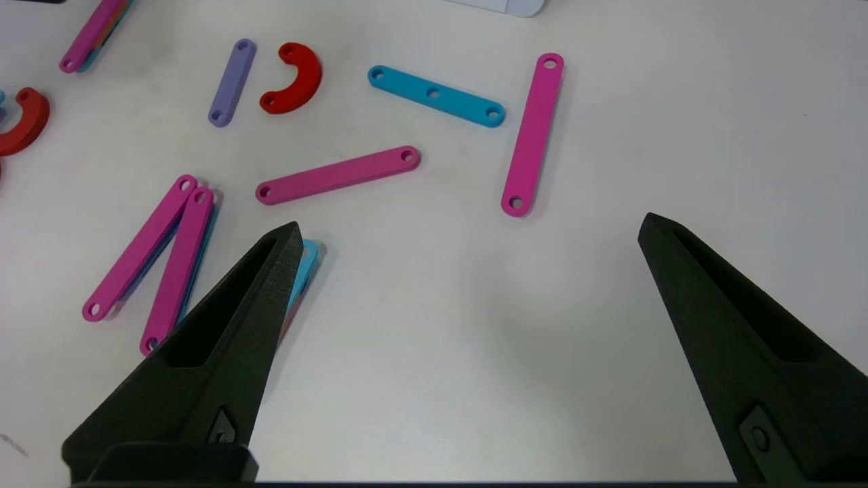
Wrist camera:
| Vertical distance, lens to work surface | 28 cm. |
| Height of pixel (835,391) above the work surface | 20 cm. |
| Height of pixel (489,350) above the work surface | 0 cm. |
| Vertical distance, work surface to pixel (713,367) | 18 cm. |
